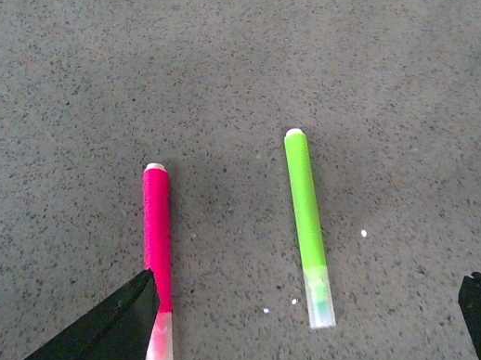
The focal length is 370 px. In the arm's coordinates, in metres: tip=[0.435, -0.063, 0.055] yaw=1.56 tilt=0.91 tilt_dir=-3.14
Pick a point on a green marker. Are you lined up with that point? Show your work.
Green marker: at (321, 315)
Where the gripper would land if it went straight down: (284, 319)
Error right in the picture ≈ 0.022 m
Error up in the picture ≈ 0.002 m
Picture right, in the arm's axes = (cos(yaw), sin(yaw)) = (cos(1.56), sin(1.56)) = (0.011, 1.000)
Picture up, in the arm's axes = (-sin(yaw), cos(yaw)) = (-1.000, 0.011)
Move = error right × picture right + error up × picture up = 0.022 × (0.011, 1.000) + 0.002 × (-1.000, 0.011) = (-0.002, 0.022) m
Target = tip + move = (0.435, -0.063) + (-0.002, 0.022) = (0.433, -0.041) m
Distance to move = √((-0.002)² + 0.022²) = 0.022 m
Lined up (within 0.02 m)? 0.022 ≥ 0.02, so no
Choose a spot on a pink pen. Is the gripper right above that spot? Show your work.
Pink pen: at (156, 217)
Where the gripper would land if it went straight down: (284, 319)
Error right in the picture ≈ -0.081 m
Error up in the picture ≈ 0.059 m
Picture right, in the arm's axes = (cos(yaw), sin(yaw)) = (cos(1.56), sin(1.56)) = (0.011, 1.000)
Picture up, in the arm's axes = (-sin(yaw), cos(yaw)) = (-1.000, 0.011)
Move = error right × picture right + error up × picture up = -0.081 × (0.011, 1.000) + 0.059 × (-1.000, 0.011) = (-0.060, -0.080) m
Target = tip + move = (0.435, -0.063) + (-0.060, -0.080) = (0.375, -0.143) m
Distance to move = √((-0.060)² + (-0.080)²) = 0.100 m
Lined up (within 0.02 m)? 0.100 ≥ 0.02, so no
